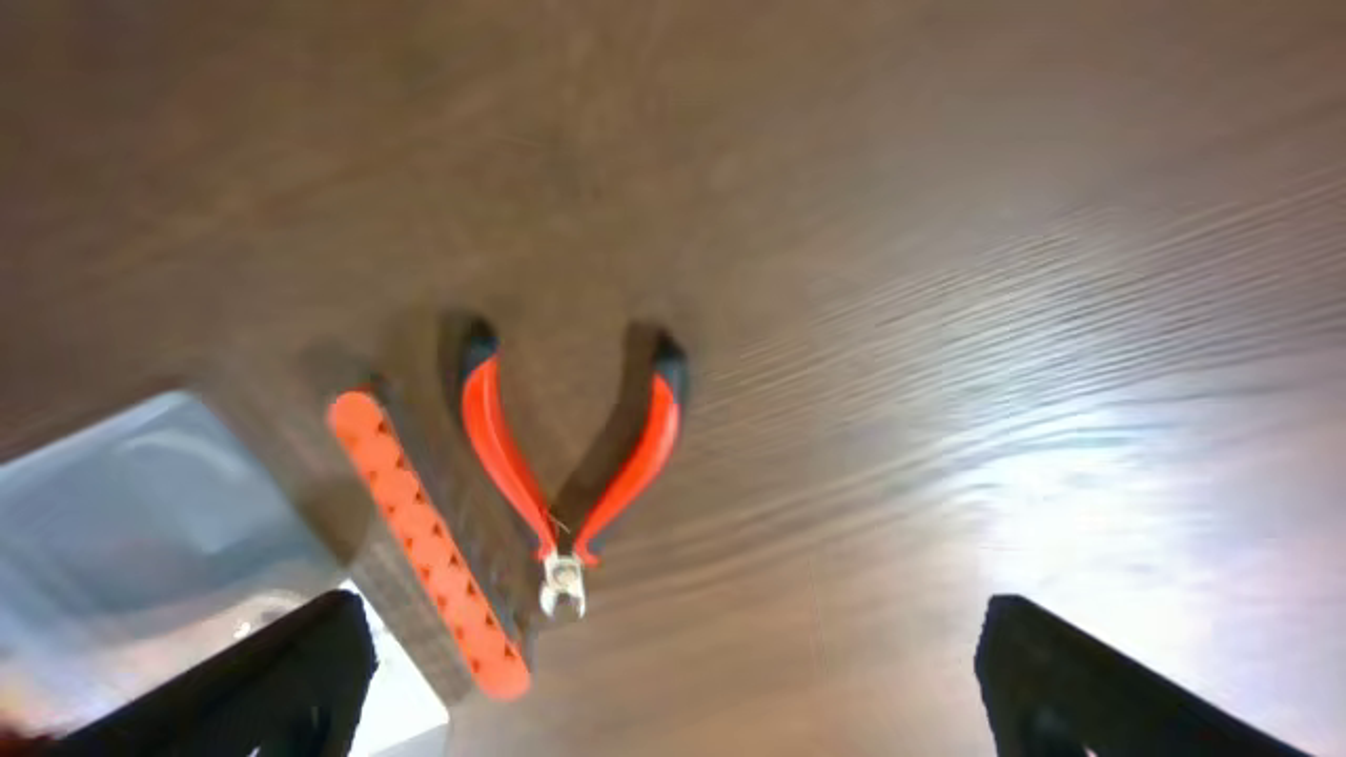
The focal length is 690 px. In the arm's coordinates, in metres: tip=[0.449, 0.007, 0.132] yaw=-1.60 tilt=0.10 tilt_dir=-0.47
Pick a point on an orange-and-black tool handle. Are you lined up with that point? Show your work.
Orange-and-black tool handle: pixel (669, 379)
Going straight down, the gripper lands at: (652, 348)
Error right in the image ≈ 0.005 m
Error up in the image ≈ -0.008 m
Image right, in the arm's axes = (cos(yaw), sin(yaw)) = (cos(-1.60), sin(-1.60)) = (-0.029, -1.000)
Image up, in the arm's axes = (-sin(yaw), cos(yaw)) = (1.000, -0.029)
Move = error right · image right + error up · image up = 0.005 · (-0.029, -1.000) + (-0.008) · (1.000, -0.029) = (-0.008, -0.005) m
Target = tip + move = (0.449, 0.007) + (-0.008, -0.005) = (0.441, 0.002) m
Distance to move = √((-0.008)² + (-0.005)²) = 0.009 m
Lined up (within 0.02 m)? 0.009 < 0.02, so yes
